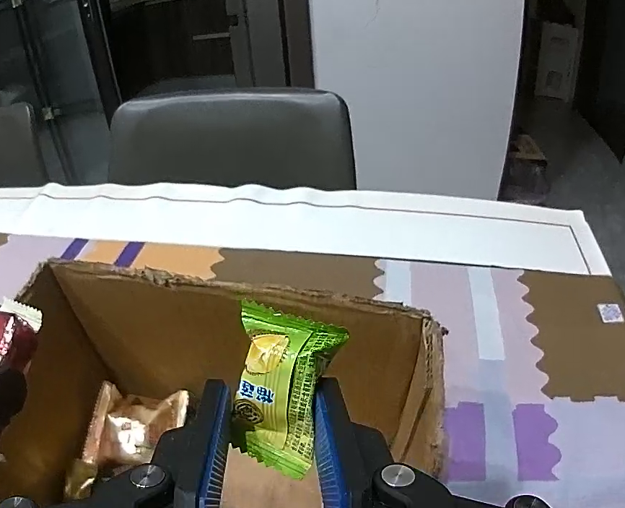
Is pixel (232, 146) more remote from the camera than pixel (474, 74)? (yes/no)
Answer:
no
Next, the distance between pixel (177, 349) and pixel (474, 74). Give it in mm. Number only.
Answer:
1177
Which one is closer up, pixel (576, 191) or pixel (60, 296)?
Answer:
pixel (60, 296)
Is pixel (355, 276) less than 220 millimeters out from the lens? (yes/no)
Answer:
no
